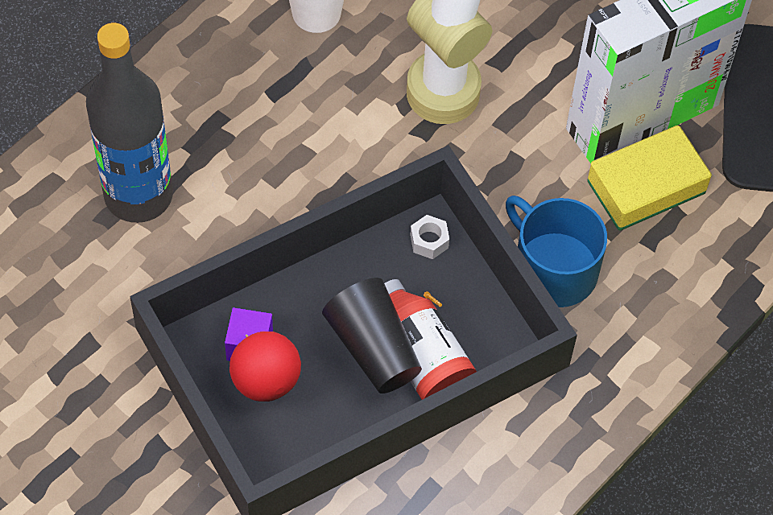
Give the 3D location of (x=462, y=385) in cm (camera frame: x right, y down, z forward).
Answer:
(7.7, 12.9, 203.0)

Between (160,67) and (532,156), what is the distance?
43.5 centimetres

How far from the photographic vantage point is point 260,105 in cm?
227.2

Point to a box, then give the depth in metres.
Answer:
[651,68], 2.118 metres

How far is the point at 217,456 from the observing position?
200.6 cm

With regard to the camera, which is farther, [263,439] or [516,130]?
[516,130]

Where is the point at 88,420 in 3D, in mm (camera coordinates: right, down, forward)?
(-308, 169, 2082)

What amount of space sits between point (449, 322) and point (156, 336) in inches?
12.46

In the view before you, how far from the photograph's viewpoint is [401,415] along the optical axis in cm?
201.2

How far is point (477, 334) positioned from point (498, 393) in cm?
8.5

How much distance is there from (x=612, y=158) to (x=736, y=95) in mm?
186

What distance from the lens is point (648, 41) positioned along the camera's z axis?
2.062 metres

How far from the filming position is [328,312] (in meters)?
2.049

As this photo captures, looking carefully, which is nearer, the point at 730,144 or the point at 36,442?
the point at 36,442

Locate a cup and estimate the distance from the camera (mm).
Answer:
(374, 334), 2024 mm

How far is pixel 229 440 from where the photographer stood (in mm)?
2072

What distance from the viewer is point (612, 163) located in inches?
86.62

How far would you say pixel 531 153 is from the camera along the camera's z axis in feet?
7.384

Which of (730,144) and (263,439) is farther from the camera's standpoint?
(730,144)
